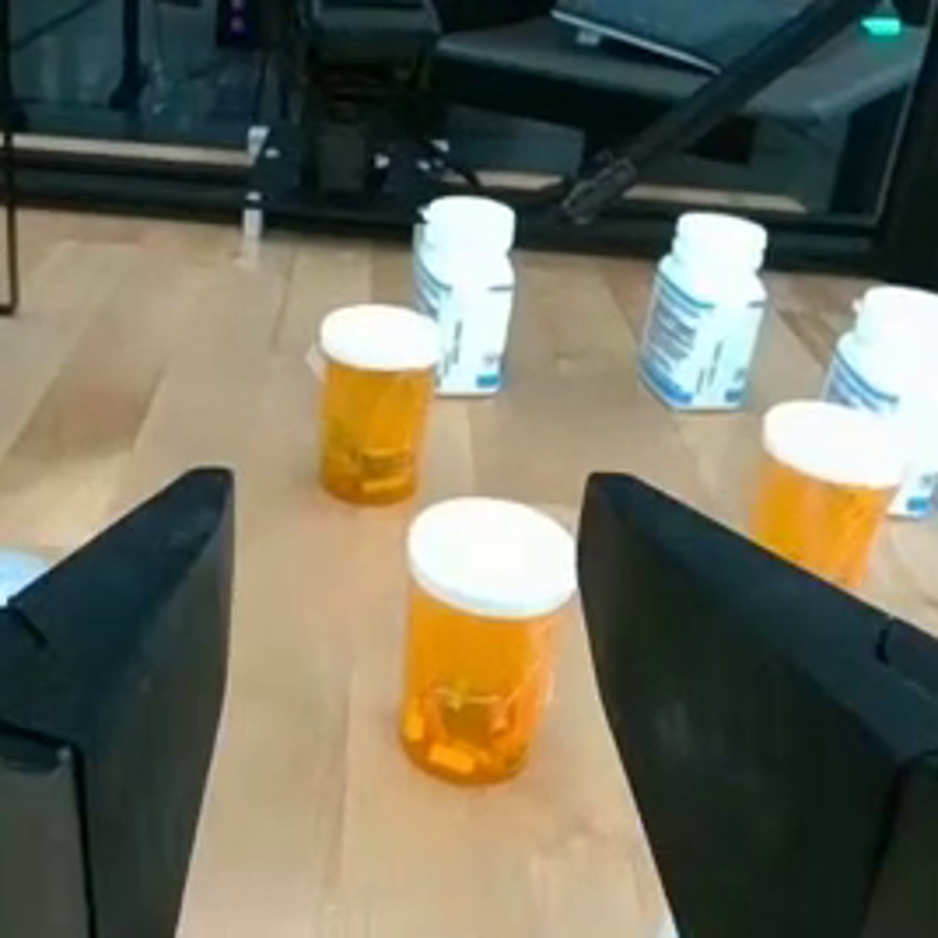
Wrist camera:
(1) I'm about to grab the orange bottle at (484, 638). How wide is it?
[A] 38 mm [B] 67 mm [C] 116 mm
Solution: A
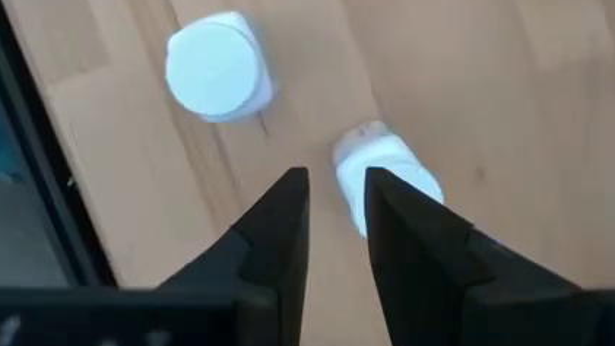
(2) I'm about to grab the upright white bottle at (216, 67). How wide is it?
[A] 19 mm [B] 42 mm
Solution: B
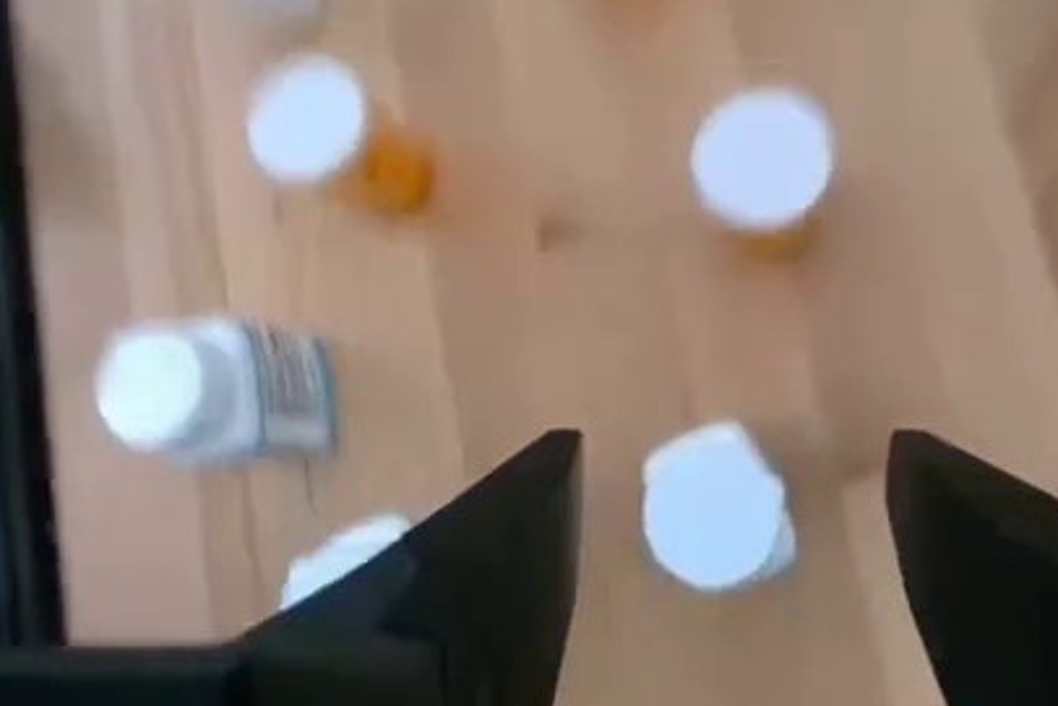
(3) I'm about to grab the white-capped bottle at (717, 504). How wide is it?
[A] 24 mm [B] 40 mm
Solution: B
